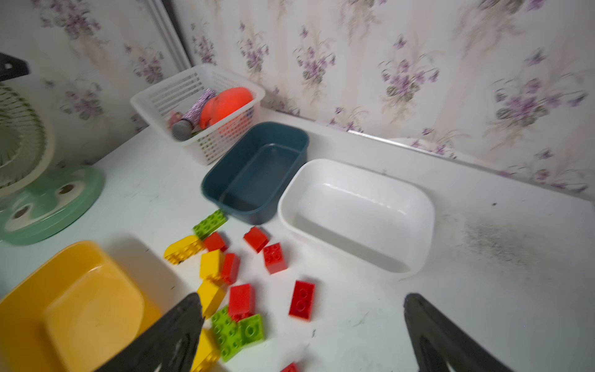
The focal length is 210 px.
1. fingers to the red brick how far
Approximately 25.7cm.
